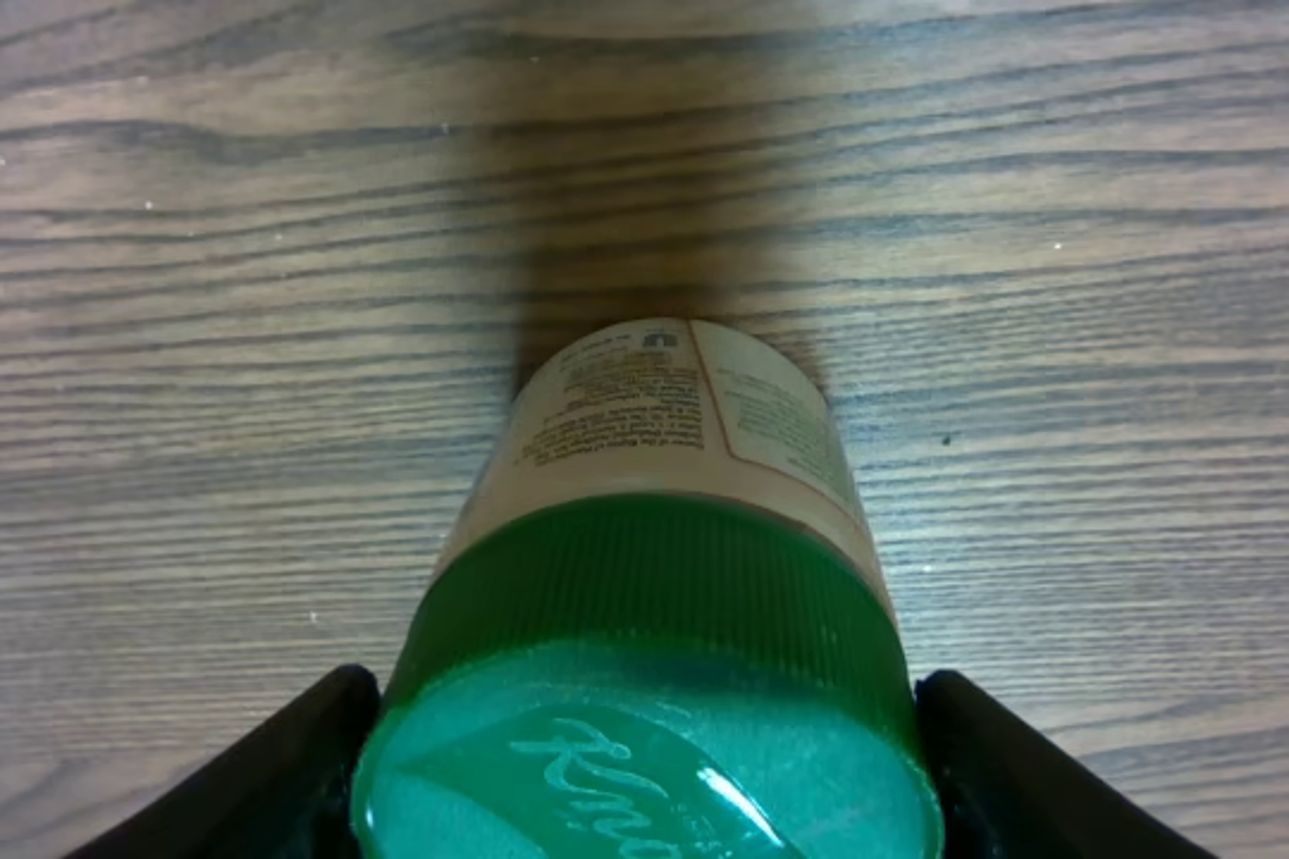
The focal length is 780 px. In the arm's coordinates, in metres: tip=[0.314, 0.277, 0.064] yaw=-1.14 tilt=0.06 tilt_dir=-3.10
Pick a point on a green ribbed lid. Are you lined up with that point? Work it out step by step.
Green ribbed lid: at (671, 600)
Where the gripper would land: (667, 435)
Gap right in the picture ≈ 0.002 m
Gap up in the picture ≈ 0.026 m (measured parallel to the ground, though from here the point appears below the landing spot)
Picture right, in the arm's axes = (cos(yaw), sin(yaw)) = (cos(-1.14), sin(-1.14)) = (0.418, -0.909)
Picture up, in the arm's axes = (-sin(yaw), cos(yaw)) = (0.909, 0.418)
Move = gap right * picture right + gap up * picture up = 0.002 * (0.418, -0.909) + 0.026 * (0.909, 0.418) = (0.024, 0.009) m
New position = tip + move = (0.314, 0.277) + (0.024, 0.009) = (0.338, 0.286) m
Length of the move = sqrt(0.024^2 + 0.009^2) = 0.026 m
Lined up (within 0.02 m)? 0.026 >= 0.02, so no
